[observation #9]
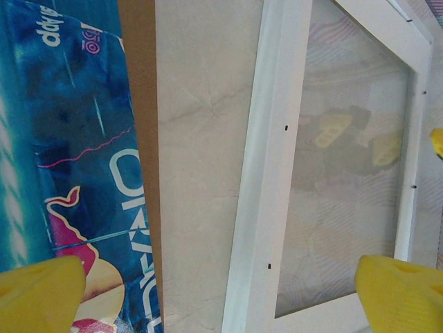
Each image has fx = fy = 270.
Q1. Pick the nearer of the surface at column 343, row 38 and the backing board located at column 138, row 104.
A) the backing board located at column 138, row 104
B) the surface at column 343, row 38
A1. A

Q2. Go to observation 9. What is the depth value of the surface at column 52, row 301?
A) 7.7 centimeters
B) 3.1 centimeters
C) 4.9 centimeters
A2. A

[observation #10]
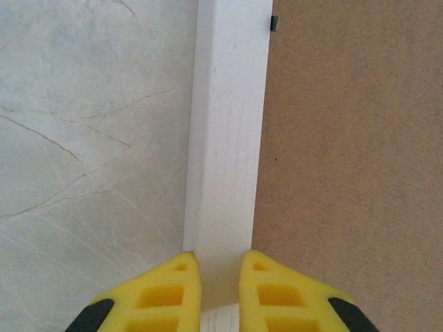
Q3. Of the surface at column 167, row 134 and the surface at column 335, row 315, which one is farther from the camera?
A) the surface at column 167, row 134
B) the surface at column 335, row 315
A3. A

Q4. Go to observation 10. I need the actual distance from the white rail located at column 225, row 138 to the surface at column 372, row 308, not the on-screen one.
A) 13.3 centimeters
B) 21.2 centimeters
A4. A

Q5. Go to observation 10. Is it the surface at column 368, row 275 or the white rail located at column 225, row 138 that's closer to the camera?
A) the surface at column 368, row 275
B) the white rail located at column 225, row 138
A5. B

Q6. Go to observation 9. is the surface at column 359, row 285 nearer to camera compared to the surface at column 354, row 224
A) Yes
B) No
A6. A

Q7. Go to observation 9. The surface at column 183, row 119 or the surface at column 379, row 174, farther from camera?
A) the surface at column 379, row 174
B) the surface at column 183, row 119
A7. A

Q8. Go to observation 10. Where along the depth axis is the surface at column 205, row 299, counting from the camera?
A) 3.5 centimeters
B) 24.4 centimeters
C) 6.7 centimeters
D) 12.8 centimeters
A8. C

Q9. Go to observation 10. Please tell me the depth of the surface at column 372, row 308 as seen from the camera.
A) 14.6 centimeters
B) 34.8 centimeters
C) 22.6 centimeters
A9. A

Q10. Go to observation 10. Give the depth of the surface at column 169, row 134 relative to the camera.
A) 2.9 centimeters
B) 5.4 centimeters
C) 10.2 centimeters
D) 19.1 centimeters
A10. C

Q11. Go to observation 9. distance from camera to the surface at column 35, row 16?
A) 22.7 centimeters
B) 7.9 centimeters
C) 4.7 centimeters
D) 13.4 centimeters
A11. D

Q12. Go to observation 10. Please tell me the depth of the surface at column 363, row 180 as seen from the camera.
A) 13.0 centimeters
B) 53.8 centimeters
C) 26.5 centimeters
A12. A

